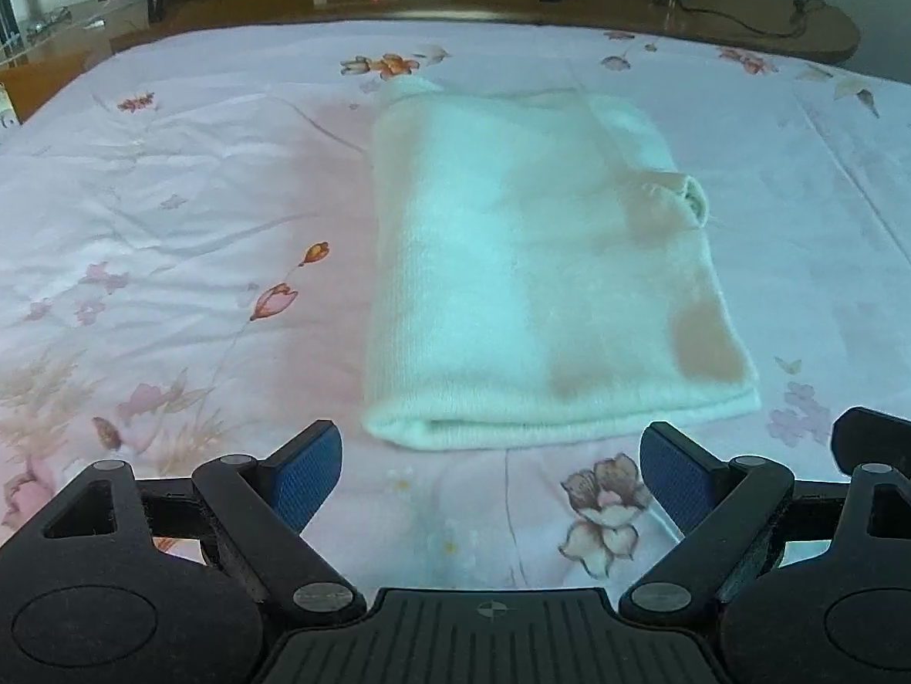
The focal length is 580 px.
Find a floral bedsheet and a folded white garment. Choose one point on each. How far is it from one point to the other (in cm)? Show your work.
Floral bedsheet: at (106, 236), depth ≈ 32.7 cm
Folded white garment: at (538, 269), depth ≈ 29.0 cm
Difference in the image plane ≈ 28.7 cm
Depth difference = 32.7 - 29.0 = 3.7 cm
Total distance = √(difference in the image plane² + depth difference²) = √(28.7² + 3.7²) = 28.9 cm
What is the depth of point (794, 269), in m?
0.329
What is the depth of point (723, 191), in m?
0.390
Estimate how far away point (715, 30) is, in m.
0.867
